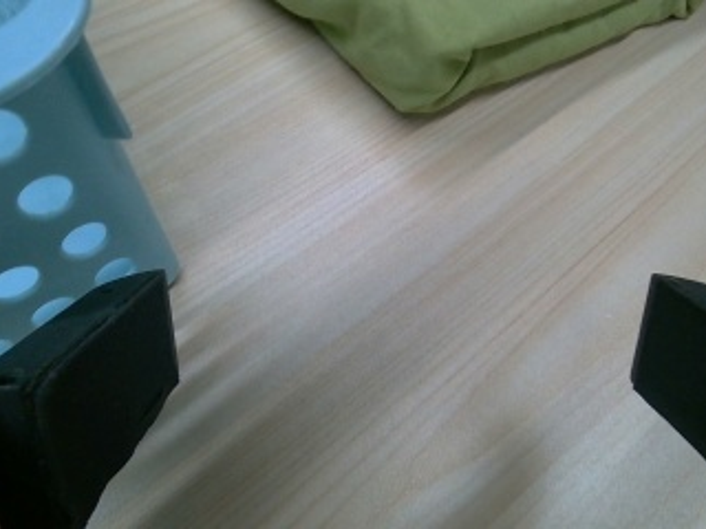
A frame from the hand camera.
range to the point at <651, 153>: 6.5 inches.
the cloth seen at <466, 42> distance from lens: 5.5 inches.
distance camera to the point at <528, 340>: 5.1 inches.
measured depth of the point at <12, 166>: 3.0 inches.
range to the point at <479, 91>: 6.9 inches.
